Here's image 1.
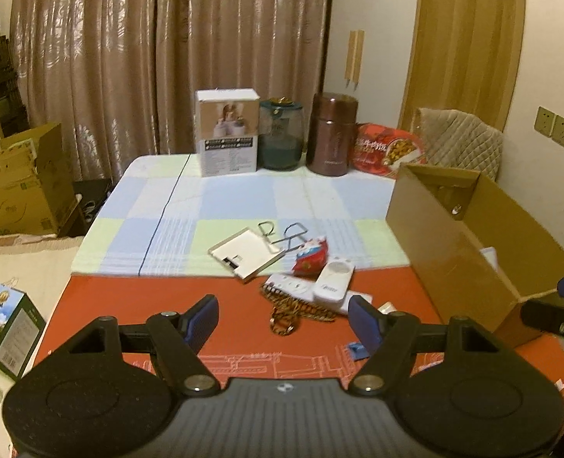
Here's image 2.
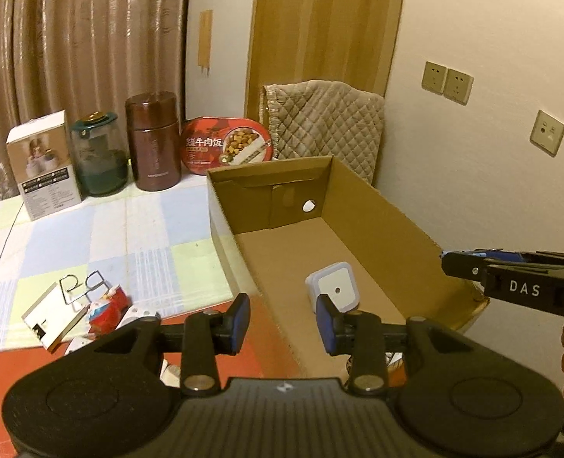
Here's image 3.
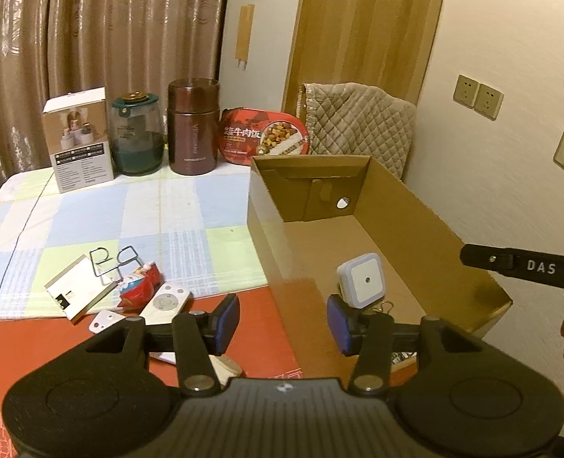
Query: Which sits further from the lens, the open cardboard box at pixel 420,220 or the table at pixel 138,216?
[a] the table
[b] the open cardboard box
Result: a
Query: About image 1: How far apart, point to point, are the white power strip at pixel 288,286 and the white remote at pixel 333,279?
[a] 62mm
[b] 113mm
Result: a
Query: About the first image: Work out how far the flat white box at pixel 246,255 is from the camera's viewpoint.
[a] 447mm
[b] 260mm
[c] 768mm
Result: a
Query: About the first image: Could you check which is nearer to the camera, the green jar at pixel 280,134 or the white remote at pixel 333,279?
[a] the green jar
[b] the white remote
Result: b
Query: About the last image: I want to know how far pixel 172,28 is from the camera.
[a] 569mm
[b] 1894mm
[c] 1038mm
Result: c
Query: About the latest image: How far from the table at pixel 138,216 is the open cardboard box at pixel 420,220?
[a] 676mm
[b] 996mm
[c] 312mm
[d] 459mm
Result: d
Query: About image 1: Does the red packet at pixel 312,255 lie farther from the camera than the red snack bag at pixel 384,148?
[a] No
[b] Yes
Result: a
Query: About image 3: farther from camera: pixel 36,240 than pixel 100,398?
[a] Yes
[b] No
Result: a
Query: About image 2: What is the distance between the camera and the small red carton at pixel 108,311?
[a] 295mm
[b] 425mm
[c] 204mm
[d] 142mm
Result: a
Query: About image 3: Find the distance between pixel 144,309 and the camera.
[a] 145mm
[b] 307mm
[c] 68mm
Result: b
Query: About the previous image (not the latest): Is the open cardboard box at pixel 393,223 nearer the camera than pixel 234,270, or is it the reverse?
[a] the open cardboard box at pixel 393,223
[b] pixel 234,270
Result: b
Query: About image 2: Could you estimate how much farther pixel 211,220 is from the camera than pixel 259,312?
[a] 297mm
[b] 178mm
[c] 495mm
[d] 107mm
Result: b
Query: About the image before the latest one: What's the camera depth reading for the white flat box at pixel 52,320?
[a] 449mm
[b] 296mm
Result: b
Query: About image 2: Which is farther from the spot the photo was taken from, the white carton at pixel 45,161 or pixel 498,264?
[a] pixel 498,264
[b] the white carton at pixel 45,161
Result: b
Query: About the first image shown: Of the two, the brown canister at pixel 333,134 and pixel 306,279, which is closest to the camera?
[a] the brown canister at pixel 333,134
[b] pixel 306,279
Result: b
